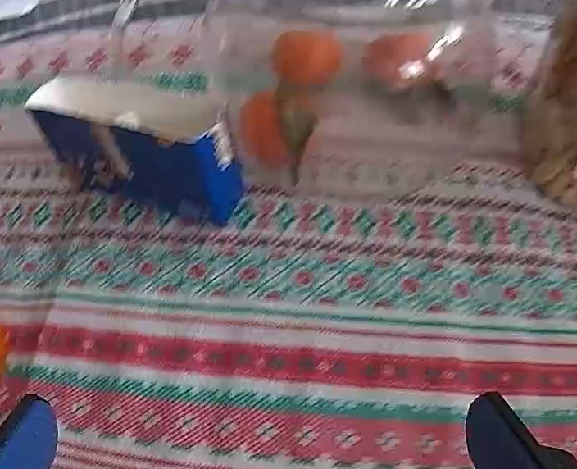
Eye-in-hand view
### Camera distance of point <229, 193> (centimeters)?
Point <229, 193> lies at roughly 21.0 cm from the camera.

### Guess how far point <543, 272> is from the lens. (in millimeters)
Point <543, 272> appears at a camera distance of 202 mm.

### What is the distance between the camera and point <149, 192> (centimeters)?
Point <149, 192> lies at roughly 21.7 cm from the camera.

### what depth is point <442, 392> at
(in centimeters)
The depth of point <442, 392> is 17.6 cm.

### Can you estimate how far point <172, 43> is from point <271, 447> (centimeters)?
The distance separating point <271, 447> and point <172, 43> is roughly 24.3 cm.

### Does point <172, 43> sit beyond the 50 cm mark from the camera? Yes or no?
No

